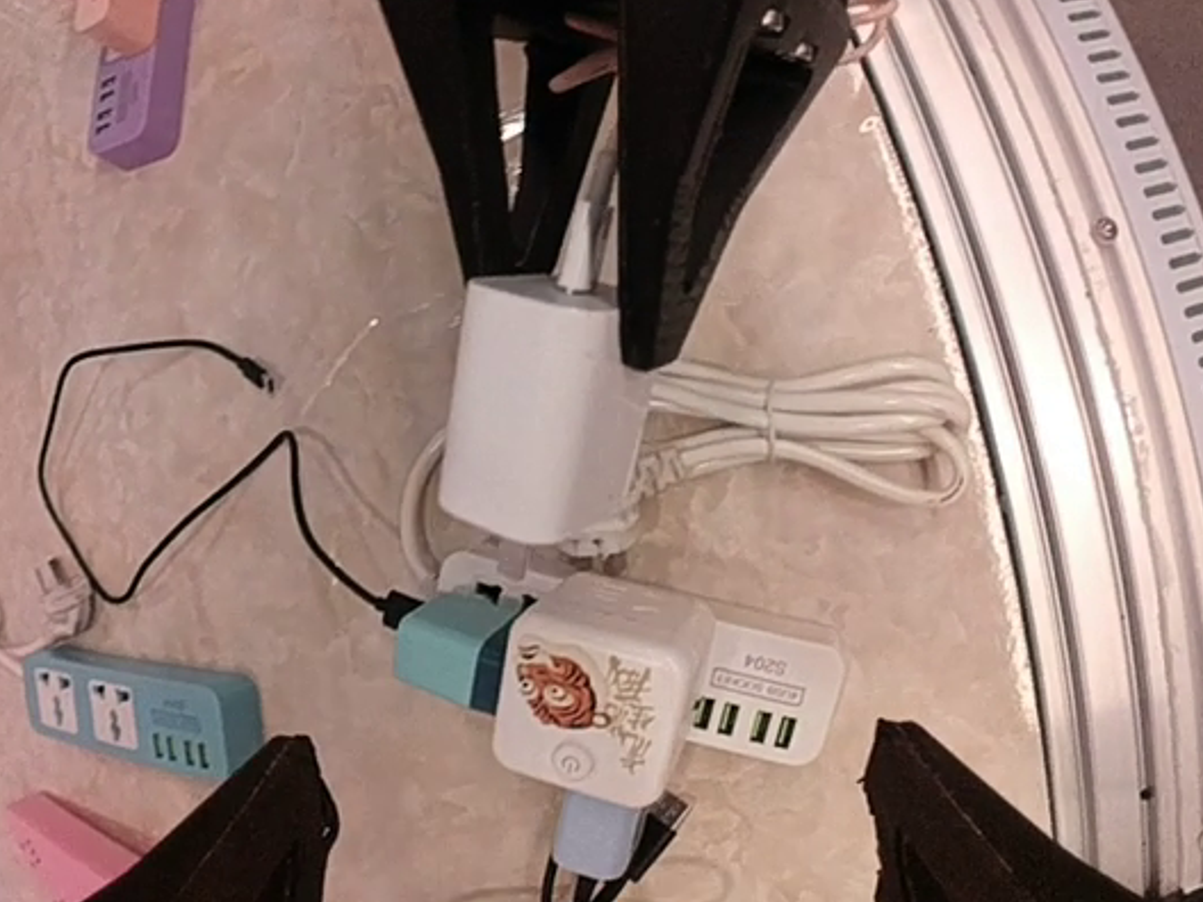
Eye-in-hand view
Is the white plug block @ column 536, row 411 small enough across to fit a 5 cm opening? yes
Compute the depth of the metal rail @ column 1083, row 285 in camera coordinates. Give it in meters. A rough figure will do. 0.29 m
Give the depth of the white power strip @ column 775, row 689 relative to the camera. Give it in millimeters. 271 mm
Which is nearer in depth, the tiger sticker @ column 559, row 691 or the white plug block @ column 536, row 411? the white plug block
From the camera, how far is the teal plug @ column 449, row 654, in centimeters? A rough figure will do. 26 cm
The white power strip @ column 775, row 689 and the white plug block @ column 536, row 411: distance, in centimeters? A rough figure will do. 19 cm
